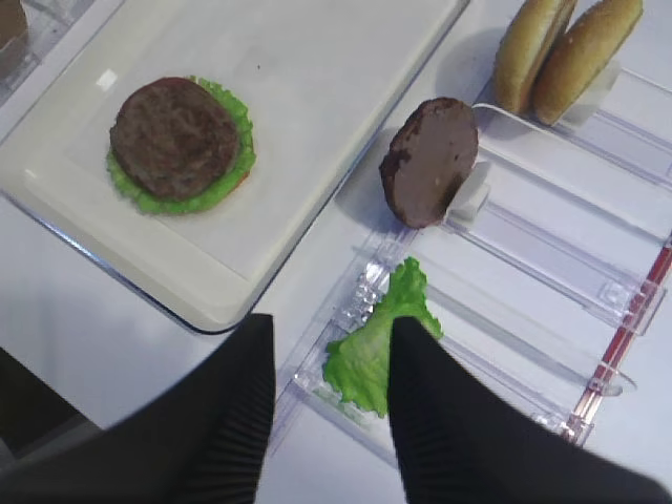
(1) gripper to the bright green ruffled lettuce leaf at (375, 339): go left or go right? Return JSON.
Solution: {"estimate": "right"}
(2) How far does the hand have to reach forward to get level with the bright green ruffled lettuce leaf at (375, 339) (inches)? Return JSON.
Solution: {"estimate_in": 6.2}
